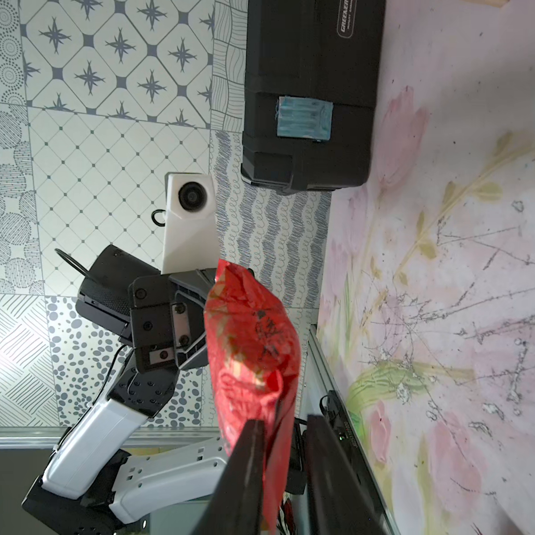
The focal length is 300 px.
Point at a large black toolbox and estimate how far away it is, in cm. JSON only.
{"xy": [313, 41], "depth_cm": 38.1}
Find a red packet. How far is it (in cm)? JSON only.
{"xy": [254, 342], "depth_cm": 10.2}
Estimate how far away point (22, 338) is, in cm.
65.9
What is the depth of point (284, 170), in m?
0.41
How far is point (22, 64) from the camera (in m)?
0.54
